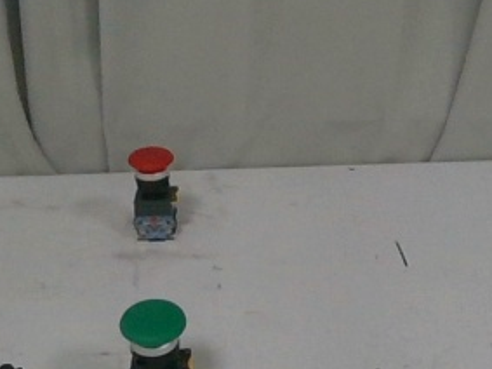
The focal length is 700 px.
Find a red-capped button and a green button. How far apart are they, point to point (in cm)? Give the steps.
Red-capped button: pixel (155, 159), depth ≈ 58.3 cm
Green button: pixel (150, 324), depth ≈ 40.1 cm
Difference across the image ≈ 11.0 cm
Depth difference = 58.3 - 40.1 = 18.2 cm
Total distance = √(difference across the image² + depth difference²) = √(11.0² + 18.2²) = 21.3 cm
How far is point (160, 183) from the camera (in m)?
0.584
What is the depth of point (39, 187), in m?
0.694
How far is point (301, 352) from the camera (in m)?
0.488
